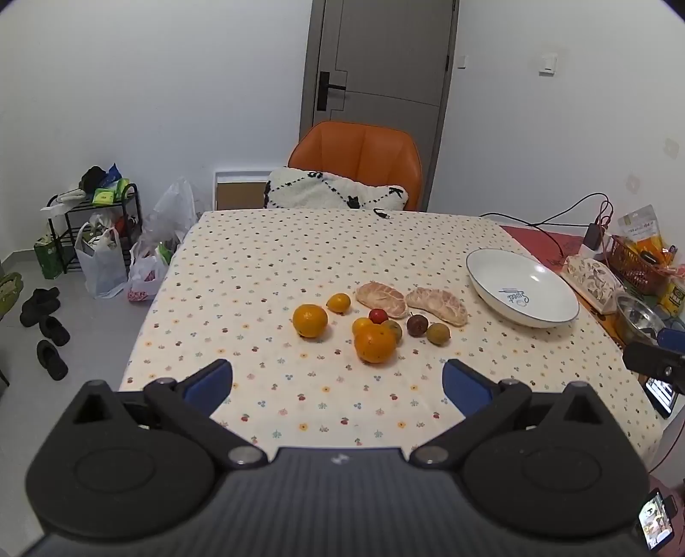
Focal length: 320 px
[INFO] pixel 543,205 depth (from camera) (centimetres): 106.4
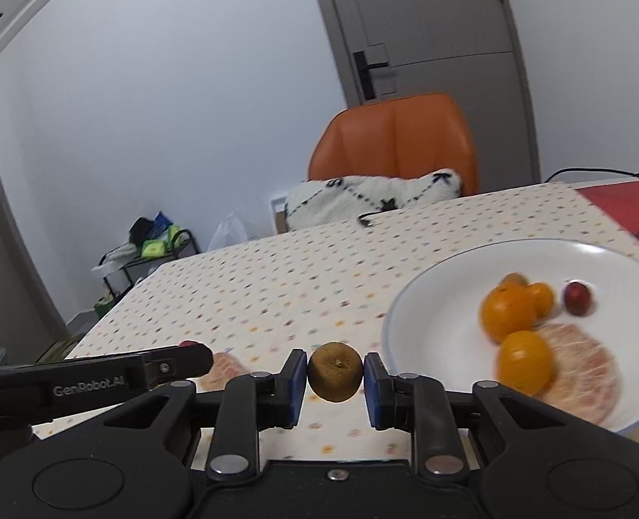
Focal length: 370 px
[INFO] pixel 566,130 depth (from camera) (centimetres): 115.1
